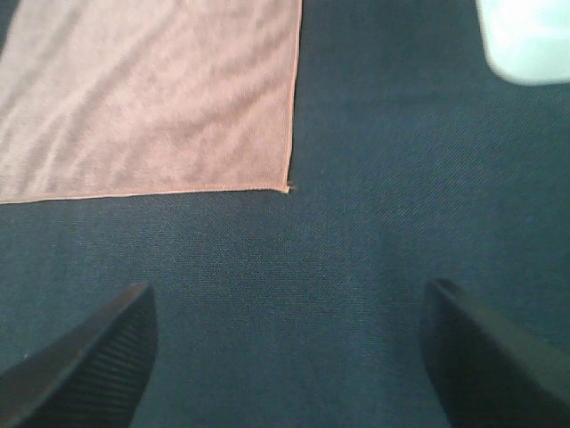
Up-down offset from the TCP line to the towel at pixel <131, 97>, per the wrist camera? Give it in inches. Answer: 0.4 in up
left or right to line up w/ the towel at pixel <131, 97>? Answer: Left
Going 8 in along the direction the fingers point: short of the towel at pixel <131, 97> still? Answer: Yes
